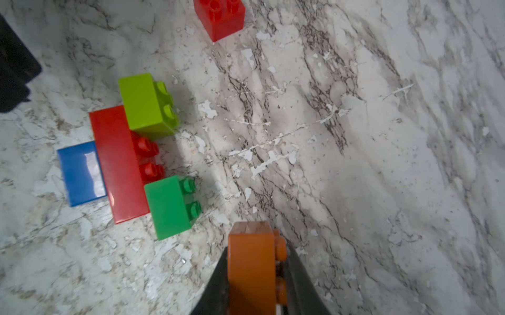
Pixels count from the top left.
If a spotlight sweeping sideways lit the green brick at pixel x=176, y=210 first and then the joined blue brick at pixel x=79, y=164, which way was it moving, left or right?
left
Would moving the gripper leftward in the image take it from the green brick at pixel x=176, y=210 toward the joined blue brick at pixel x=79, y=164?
yes
